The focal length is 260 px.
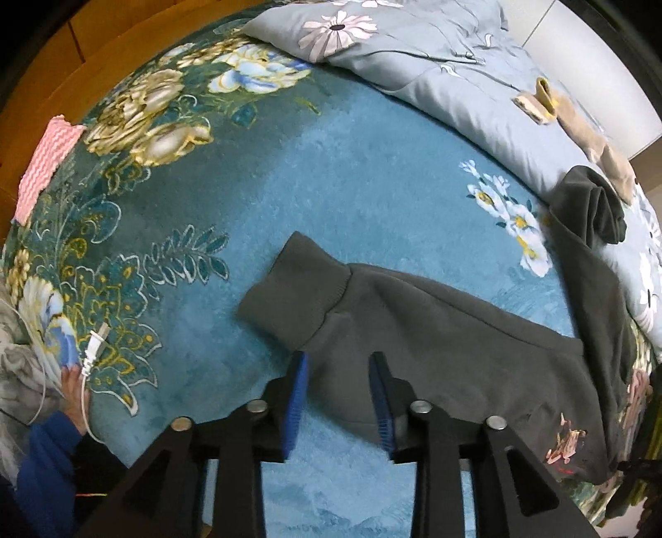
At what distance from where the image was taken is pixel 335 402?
0.189 meters

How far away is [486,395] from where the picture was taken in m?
0.210

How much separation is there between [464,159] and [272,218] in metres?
0.260

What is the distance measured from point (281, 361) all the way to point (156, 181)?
25.1 cm

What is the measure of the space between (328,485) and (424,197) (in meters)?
0.310

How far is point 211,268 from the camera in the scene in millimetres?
216

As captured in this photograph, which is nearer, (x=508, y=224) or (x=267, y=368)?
(x=267, y=368)

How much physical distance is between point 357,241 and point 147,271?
21.5cm

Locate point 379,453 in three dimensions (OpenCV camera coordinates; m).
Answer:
(0.041, 0.151, 0.196)

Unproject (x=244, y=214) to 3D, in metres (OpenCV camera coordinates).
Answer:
(-0.088, -0.073, 0.230)

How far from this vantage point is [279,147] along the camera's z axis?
0.251m

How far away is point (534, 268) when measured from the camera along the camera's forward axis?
0.254m

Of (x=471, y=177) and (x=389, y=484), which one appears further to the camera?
(x=471, y=177)

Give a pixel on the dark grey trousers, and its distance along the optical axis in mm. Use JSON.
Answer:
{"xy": [455, 344], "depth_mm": 214}

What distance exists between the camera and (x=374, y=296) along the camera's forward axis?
21.1 cm

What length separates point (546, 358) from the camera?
0.217 m

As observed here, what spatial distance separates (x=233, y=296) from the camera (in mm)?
214

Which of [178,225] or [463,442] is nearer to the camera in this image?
[463,442]
